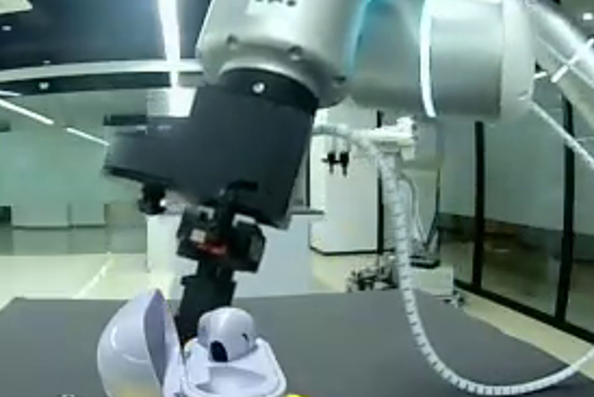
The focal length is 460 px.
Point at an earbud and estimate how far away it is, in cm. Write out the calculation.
Pixel: (228, 328)
Edges: (198, 334), (254, 334)
Apparent size = 254 - 198 = 56 px
Real size ≈ 1.6 cm
Distance from the camera = focal length · real size / apparent size = 460 · 1.6 / 56 = 13.1 cm
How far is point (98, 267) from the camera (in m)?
4.233
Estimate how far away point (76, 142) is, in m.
4.878
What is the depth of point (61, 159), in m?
4.860
